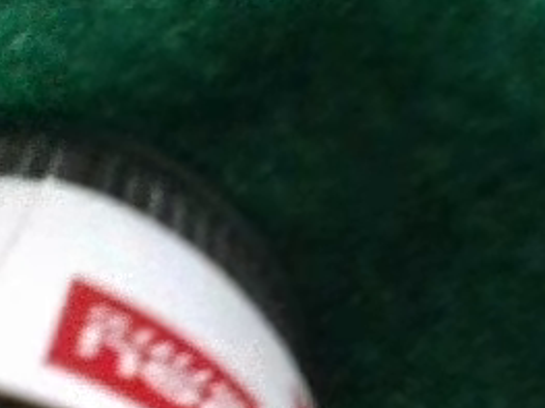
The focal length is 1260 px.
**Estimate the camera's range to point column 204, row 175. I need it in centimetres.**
15.7 cm

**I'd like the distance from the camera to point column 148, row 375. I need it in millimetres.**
93 mm

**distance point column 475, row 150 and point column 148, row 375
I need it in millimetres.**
81 mm

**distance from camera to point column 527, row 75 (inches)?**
6.3 in

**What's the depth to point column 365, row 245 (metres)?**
0.166 m

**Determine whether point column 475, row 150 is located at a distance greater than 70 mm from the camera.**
Yes

